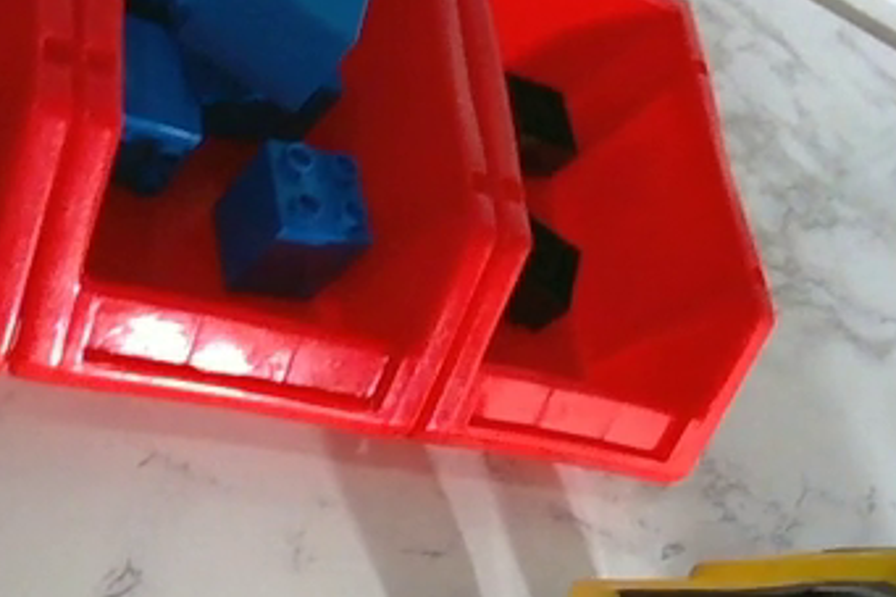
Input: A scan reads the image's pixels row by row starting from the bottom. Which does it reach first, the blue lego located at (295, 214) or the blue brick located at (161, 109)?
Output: The blue lego.
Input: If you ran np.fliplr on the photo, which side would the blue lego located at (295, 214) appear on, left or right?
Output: Right.
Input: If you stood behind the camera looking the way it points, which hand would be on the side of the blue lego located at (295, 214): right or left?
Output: Left.
